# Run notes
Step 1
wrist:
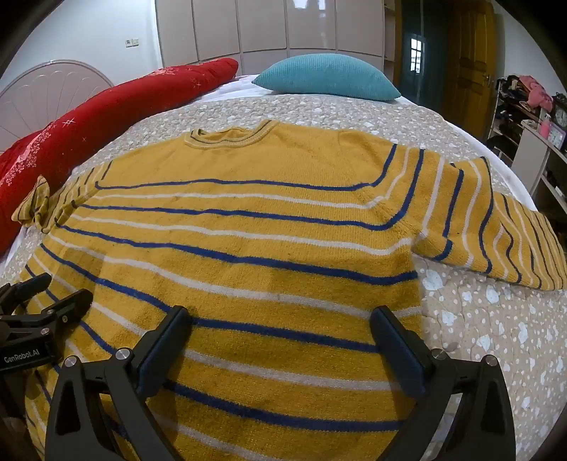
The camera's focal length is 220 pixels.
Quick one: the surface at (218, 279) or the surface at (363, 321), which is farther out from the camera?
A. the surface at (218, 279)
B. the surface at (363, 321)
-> A
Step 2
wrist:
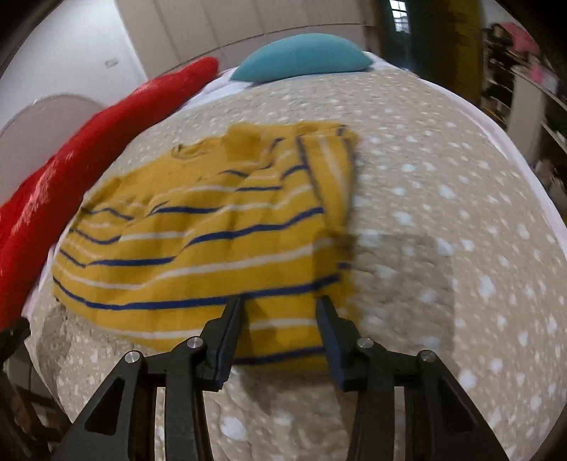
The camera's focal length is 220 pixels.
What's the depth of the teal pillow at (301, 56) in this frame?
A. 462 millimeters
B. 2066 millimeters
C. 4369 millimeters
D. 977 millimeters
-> A
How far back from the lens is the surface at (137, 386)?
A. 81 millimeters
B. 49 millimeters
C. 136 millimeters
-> B
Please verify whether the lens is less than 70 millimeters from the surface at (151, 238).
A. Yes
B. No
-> B
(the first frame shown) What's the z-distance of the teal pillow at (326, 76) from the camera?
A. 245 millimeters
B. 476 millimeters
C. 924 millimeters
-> B
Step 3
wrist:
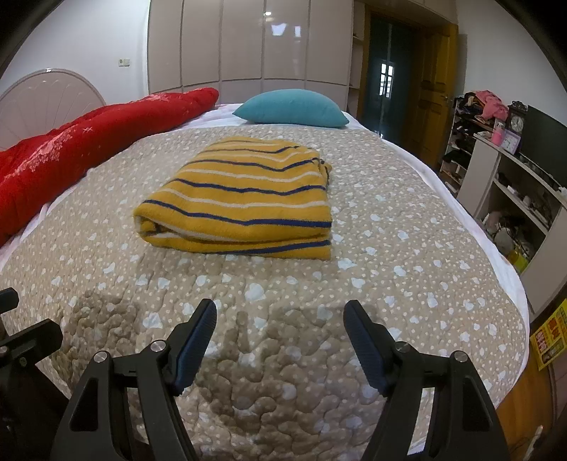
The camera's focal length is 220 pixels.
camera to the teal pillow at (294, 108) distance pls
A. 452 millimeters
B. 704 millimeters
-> B
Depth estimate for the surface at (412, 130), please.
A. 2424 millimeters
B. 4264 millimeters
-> A
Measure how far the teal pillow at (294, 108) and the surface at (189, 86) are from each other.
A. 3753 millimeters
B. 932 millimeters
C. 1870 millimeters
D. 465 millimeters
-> C
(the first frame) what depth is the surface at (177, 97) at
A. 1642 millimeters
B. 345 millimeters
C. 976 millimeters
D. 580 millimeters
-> D
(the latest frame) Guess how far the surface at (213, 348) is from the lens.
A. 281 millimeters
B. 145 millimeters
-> B
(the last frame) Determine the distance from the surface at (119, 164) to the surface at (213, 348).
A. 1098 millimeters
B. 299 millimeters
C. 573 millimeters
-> C
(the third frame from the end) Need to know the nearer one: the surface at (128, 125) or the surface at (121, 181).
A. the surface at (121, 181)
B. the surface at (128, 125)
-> A
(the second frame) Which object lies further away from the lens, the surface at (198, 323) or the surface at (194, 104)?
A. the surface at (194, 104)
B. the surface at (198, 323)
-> A
